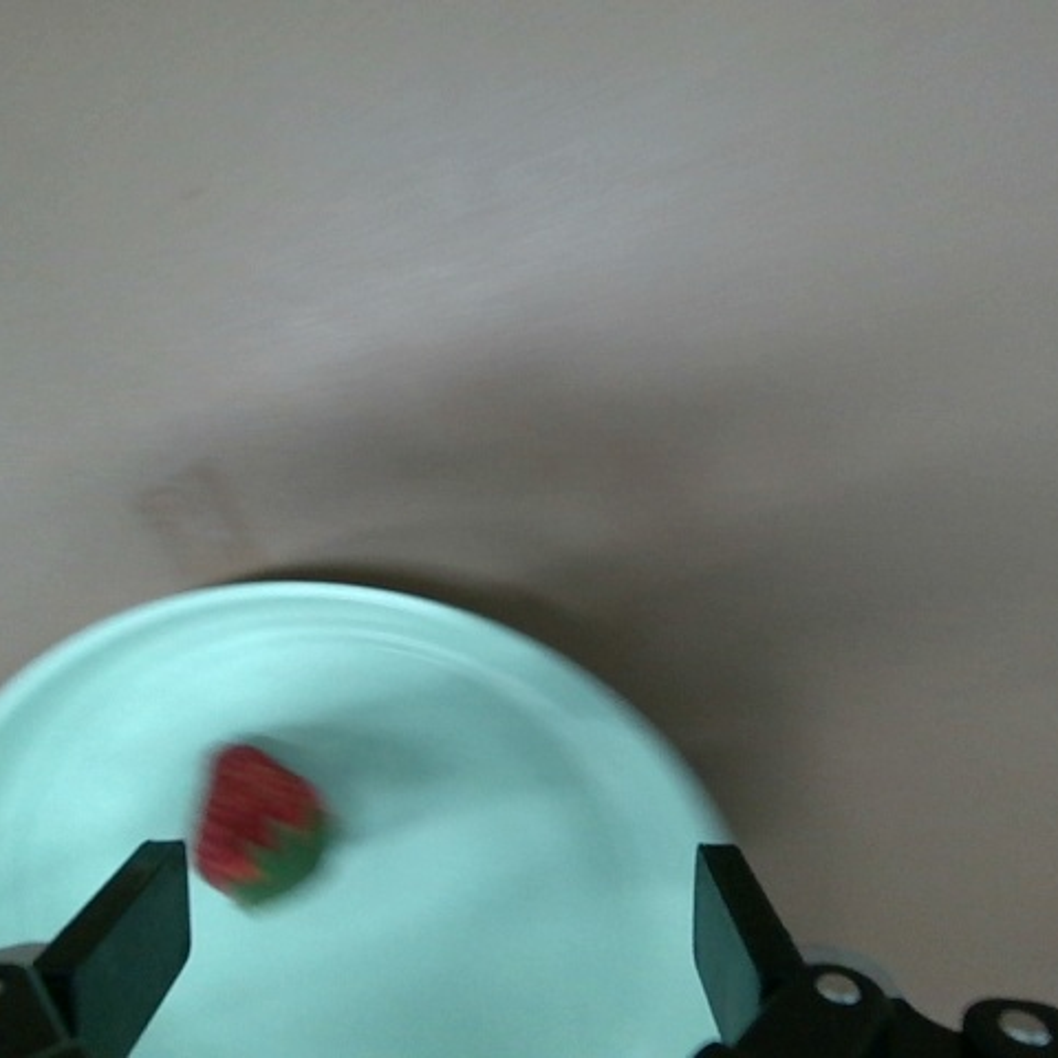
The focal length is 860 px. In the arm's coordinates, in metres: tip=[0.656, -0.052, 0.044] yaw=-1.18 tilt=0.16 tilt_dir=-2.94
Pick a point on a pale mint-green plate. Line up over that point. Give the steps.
Pale mint-green plate: pixel (514, 748)
Going straight down, the gripper lands at: (461, 745)
Offset right in the picture ~ 0.013 m
Offset up in the picture ~ -0.001 m
Picture right, in the arm's axes = (cos(yaw), sin(yaw)) = (cos(-1.18), sin(-1.18)) = (0.381, -0.925)
Picture up, in the arm's axes = (-sin(yaw), cos(yaw)) = (0.925, 0.381)
Move = offset right * picture right + offset up * picture up = 0.013 * (0.381, -0.925) + (-0.001) * (0.925, 0.381) = (0.004, -0.012) m
New position = tip + move = (0.656, -0.052) + (0.004, -0.012) = (0.660, -0.064) m
Distance to move = sqrt(0.004**2 + (-0.012)**2) = 0.013 m
Lined up before moving (within 0.02 m)? 0.013 < 0.02, so yes
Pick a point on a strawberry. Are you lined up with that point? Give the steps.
Strawberry: pixel (261, 821)
Going straight down, the gripper lands at: (461, 745)
Offset right in the picture ~ -0.044 m
Offset up in the picture ~ -0.008 m
Picture right, in the arm's axes = (cos(yaw), sin(yaw)) = (cos(-1.18), sin(-1.18)) = (0.381, -0.925)
Picture up, in the arm's axes = (-sin(yaw), cos(yaw)) = (0.925, 0.381)
Move = offset right * picture right + offset up * picture up = -0.044 * (0.381, -0.925) + (-0.008) * (0.925, 0.381) = (-0.024, 0.038) m
New position = tip + move = (0.656, -0.052) + (-0.024, 0.038) = (0.632, -0.014) m
Distance to move = sqrt((-0.024)**2 + 0.038**2) = 0.045 m
Lined up (within 0.02 m)? 0.045 >= 0.02, so no
